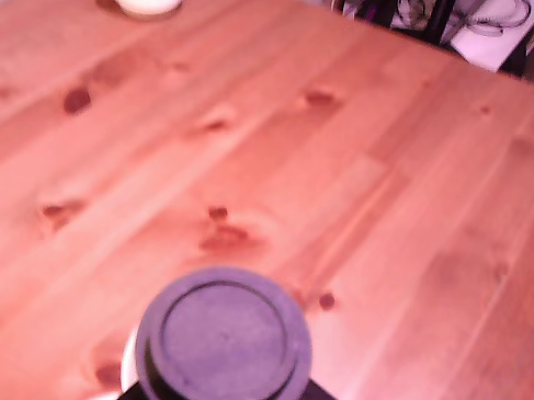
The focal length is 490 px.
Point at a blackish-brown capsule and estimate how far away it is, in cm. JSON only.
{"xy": [224, 346], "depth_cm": 9.7}
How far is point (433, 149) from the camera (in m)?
0.437
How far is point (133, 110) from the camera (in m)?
0.476
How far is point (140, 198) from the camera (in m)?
0.403
